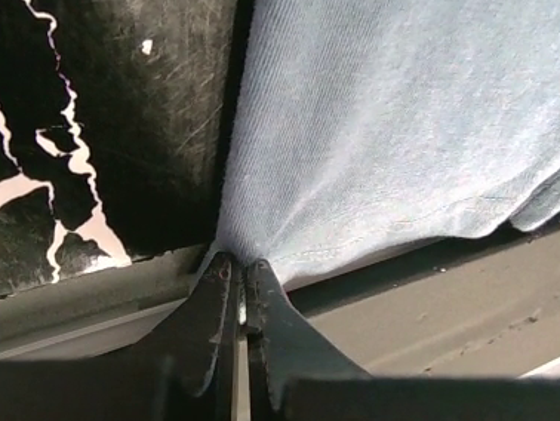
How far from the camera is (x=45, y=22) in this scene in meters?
0.087

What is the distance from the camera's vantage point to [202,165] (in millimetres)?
122

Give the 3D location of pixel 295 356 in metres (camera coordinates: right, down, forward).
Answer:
(0.002, 0.021, 0.083)

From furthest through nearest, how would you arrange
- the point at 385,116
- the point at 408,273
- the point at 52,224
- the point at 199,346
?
the point at 408,273, the point at 385,116, the point at 52,224, the point at 199,346

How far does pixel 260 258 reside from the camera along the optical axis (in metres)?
0.144

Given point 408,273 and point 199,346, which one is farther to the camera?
point 408,273

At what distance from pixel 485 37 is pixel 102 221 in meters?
0.096

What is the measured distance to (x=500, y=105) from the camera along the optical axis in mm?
154

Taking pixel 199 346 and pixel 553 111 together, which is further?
pixel 553 111

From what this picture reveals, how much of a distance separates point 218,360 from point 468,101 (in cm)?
10.1

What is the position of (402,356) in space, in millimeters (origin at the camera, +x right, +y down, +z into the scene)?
(48, 58, 232)

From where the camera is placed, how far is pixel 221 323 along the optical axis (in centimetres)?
9.6

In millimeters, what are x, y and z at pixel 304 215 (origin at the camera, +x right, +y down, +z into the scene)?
(6, 1, 146)

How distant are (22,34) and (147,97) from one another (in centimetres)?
2.4

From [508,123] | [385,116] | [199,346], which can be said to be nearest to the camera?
[199,346]

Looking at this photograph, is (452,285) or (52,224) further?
(452,285)

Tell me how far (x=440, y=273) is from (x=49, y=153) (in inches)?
5.66

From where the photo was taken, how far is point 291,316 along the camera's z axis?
0.328 ft

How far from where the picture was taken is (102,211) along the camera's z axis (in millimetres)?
117

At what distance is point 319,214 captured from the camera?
15.0 cm

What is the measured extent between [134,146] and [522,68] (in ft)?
0.330

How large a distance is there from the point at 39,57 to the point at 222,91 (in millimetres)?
35

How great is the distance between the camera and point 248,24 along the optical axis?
10.5cm
